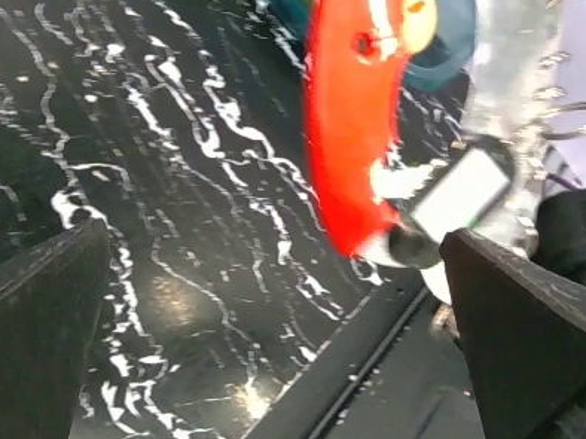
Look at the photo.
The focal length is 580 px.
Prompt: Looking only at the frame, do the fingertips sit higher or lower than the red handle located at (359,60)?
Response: lower

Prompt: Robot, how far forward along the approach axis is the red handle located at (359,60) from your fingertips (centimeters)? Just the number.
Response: 3.9

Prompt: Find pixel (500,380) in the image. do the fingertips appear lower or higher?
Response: higher

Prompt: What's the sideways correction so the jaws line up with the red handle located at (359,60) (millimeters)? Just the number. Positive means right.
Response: +21

